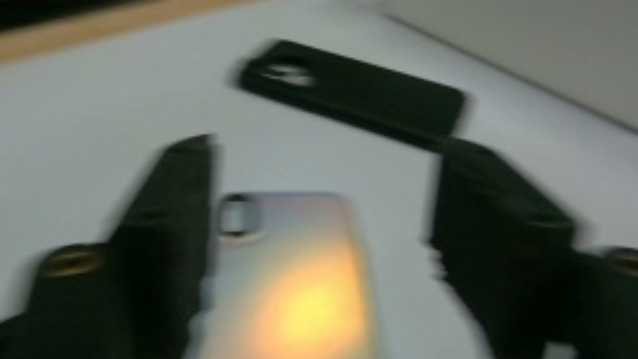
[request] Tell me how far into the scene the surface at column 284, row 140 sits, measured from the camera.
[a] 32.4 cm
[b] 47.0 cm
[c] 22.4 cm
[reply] [a] 32.4 cm
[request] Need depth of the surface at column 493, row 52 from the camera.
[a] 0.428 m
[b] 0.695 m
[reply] [a] 0.428 m
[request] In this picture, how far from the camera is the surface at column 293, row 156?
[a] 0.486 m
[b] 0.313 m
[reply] [b] 0.313 m
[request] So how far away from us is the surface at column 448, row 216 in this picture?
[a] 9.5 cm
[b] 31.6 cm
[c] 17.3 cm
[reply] [a] 9.5 cm
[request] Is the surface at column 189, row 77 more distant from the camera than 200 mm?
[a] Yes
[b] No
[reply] [a] Yes
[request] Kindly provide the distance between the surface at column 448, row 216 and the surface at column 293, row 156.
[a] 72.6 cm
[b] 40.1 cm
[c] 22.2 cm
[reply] [c] 22.2 cm
